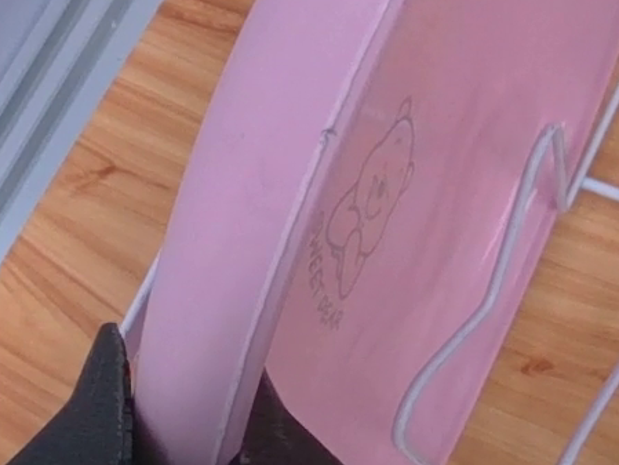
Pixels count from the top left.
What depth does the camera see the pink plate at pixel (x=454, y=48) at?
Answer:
18.4 centimeters
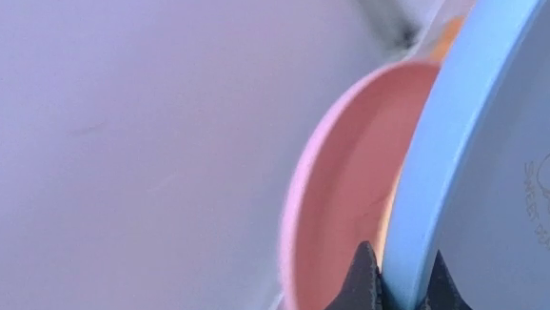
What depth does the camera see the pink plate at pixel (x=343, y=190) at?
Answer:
36.2 centimeters
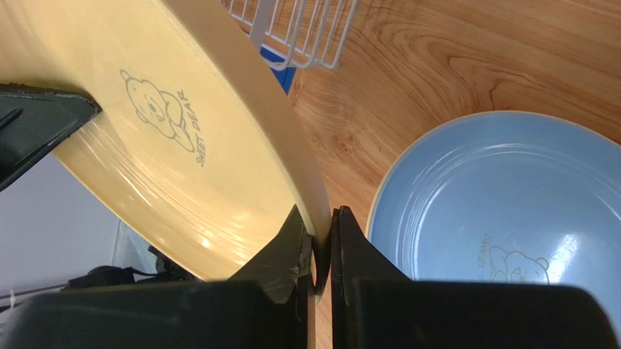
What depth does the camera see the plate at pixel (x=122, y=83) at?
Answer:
16.9 centimeters
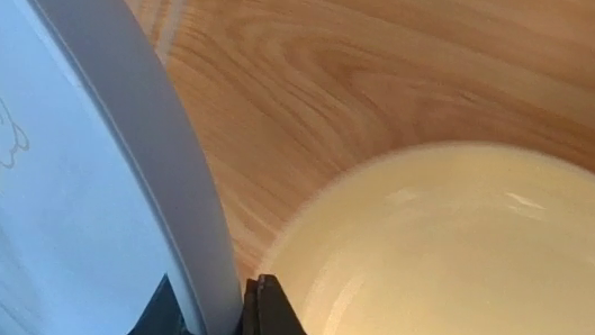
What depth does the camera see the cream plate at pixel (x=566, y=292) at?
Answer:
26.8 centimeters
